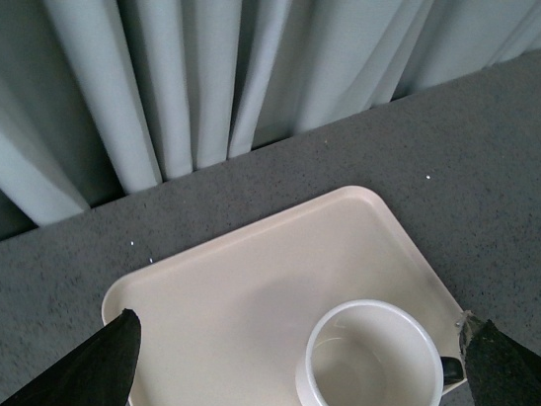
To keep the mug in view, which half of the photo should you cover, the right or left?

left

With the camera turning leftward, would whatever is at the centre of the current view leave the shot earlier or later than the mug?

later

